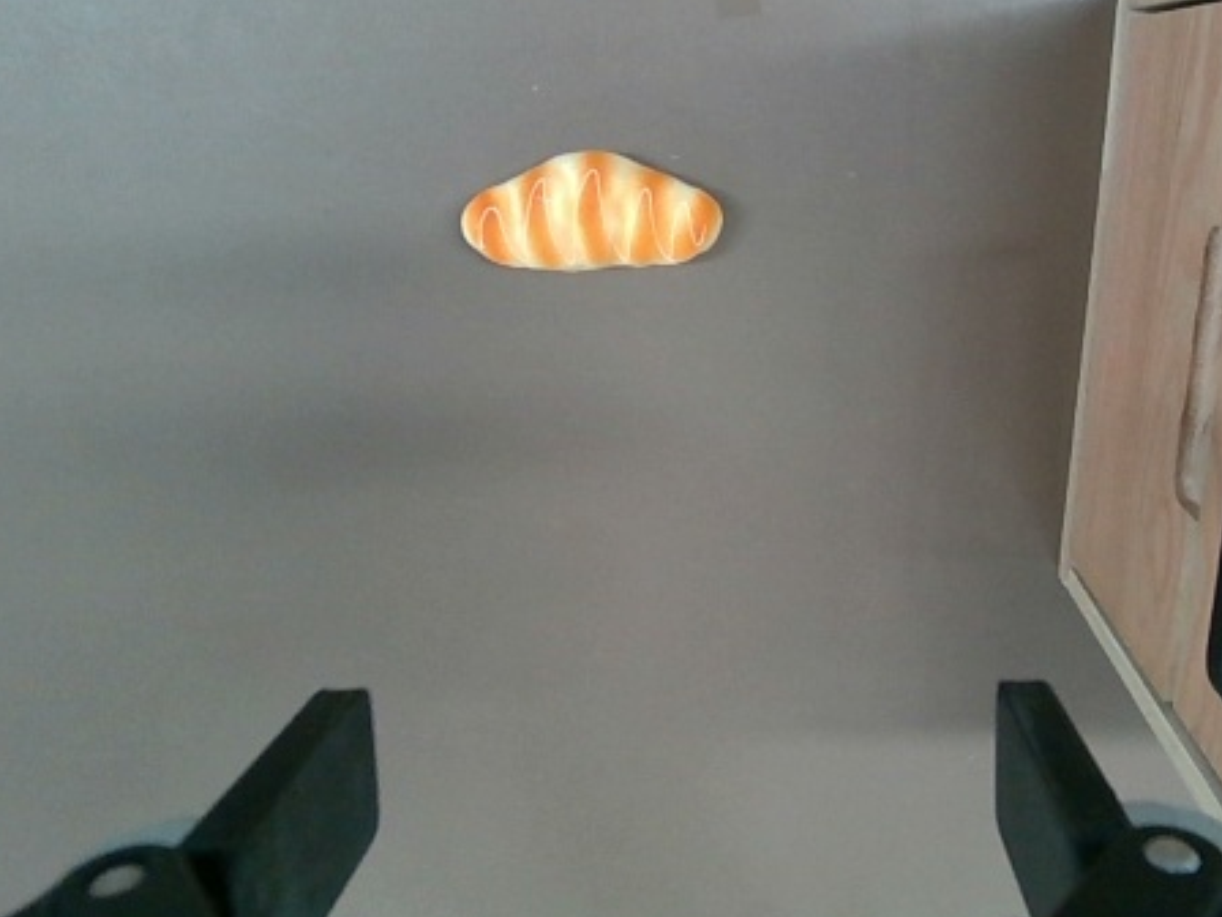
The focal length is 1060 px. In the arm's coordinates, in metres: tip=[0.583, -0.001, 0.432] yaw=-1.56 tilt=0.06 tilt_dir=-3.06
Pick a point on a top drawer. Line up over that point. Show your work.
Top drawer: at (1187, 408)
Spot straight below the gripper: (728, 235)
Error right in the image ≈ 0.200 m
Error up in the image ≈ -0.056 m
Image right, in the arm's axes = (cos(yaw), sin(yaw)) = (cos(-1.56), sin(-1.56)) = (0.011, -1.000)
Image up, in the arm's axes = (-sin(yaw), cos(yaw)) = (1.000, 0.011)
Move = error right × image right + error up × image up = 0.200 × (0.011, -1.000) + (-0.056) × (1.000, 0.011) = (-0.054, -0.201) m
Goal = tip + move = (0.583, -0.001) + (-0.054, -0.201) = (0.529, -0.202) m
Length of the move = √((-0.054)² + (-0.201)²) = 0.208 m
Lined up to begin with (within 0.02 m)? 0.208 ≥ 0.02, so no
